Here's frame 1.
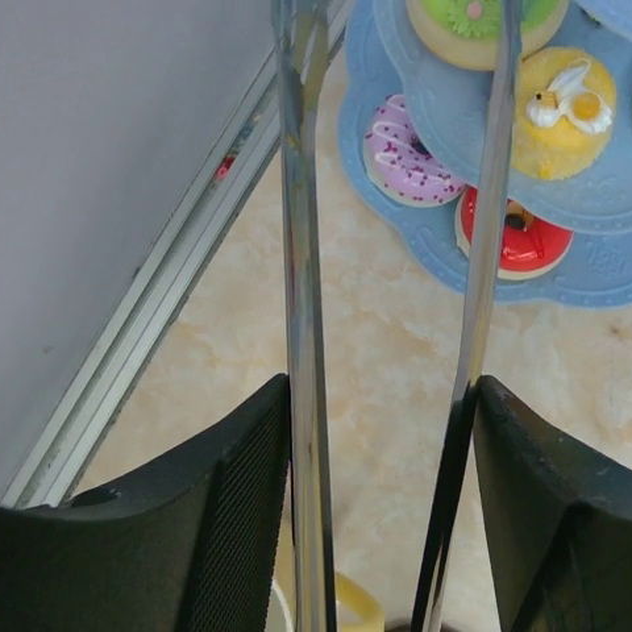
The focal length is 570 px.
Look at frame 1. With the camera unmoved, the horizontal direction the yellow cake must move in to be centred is left.
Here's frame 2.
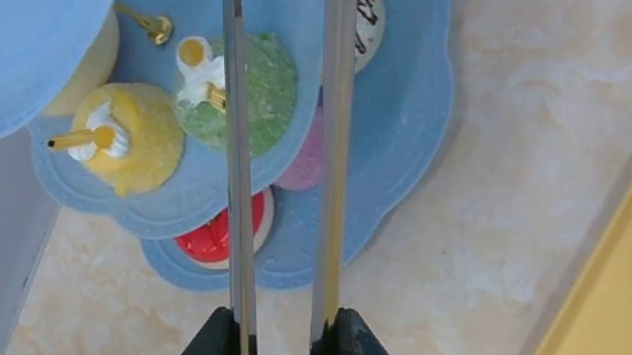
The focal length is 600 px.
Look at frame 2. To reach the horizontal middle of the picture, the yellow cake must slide right.
